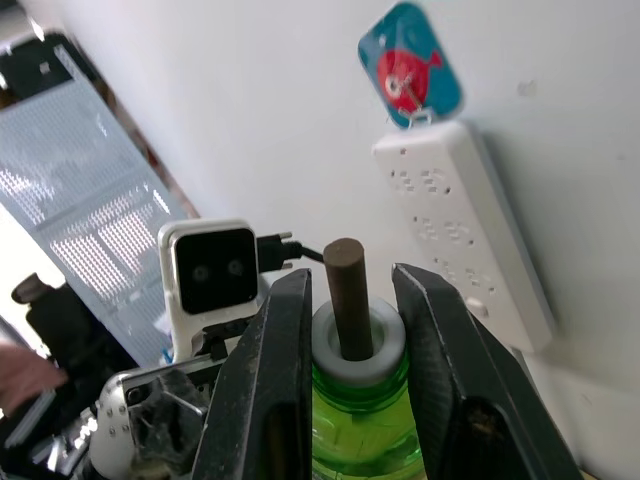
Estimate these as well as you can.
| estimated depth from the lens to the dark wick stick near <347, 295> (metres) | 0.08 |
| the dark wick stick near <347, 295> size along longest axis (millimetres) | 26 |
